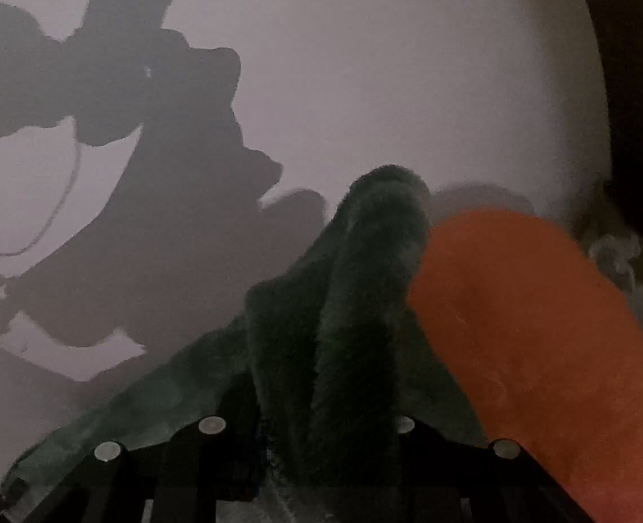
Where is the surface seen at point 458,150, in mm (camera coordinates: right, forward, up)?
(231, 534, 186)

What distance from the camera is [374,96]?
0.457m

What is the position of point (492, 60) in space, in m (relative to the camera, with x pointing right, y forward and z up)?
(0.271, 0.432, 0.313)

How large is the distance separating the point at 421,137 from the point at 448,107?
66 millimetres

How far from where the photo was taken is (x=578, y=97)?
47.2 cm

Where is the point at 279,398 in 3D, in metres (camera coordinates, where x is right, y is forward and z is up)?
(-0.011, 0.090, -0.037)

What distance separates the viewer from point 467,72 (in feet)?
1.456

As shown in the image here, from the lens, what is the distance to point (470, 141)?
0.525 meters

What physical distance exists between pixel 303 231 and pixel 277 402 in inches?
19.65

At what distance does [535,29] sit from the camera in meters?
0.392

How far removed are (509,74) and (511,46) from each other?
50mm

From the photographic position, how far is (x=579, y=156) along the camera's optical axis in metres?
0.556

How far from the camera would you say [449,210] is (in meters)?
0.611

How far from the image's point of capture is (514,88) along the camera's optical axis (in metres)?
0.464

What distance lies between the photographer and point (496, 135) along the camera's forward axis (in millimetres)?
523
